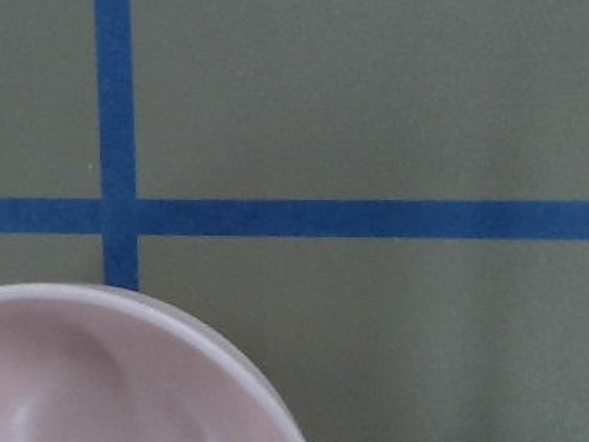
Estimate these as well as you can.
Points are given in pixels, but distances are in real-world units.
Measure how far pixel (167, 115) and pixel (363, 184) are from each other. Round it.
approx. 6cm

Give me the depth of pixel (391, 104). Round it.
approx. 19cm

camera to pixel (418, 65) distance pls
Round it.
approx. 19cm

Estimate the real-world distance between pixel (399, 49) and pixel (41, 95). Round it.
approx. 10cm

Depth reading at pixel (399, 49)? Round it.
approx. 19cm

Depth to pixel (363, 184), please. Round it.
approx. 20cm

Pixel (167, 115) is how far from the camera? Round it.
approx. 20cm

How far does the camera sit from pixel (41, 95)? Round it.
approx. 20cm

